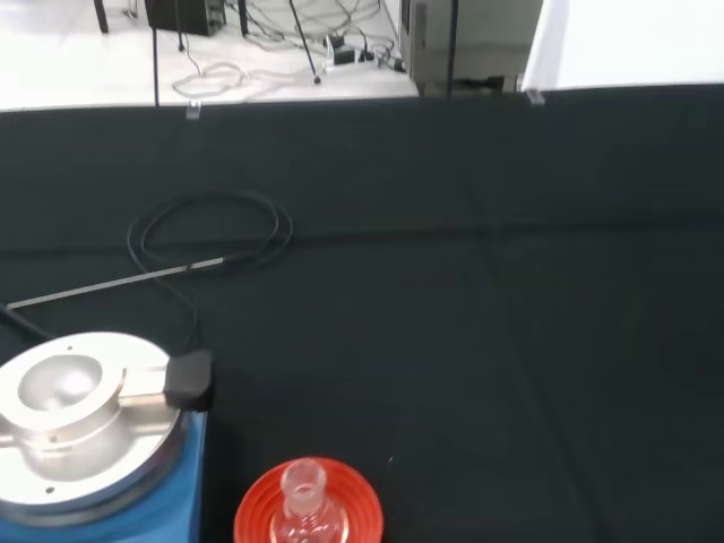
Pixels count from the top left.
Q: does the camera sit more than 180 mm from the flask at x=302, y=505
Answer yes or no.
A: yes
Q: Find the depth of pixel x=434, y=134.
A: That's 92.9 cm.
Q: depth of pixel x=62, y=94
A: 216.1 cm, roughly.
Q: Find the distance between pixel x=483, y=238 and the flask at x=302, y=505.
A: Straight line: 41.7 cm.
